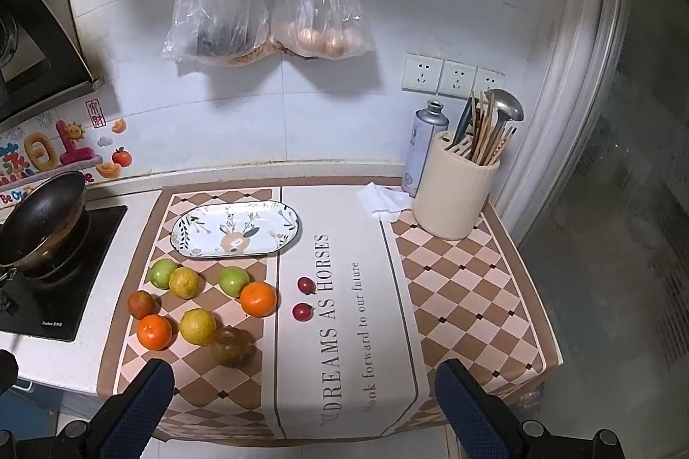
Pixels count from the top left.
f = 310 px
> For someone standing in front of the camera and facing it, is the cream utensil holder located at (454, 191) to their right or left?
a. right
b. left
b.
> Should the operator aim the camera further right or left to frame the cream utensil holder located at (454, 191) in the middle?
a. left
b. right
b.
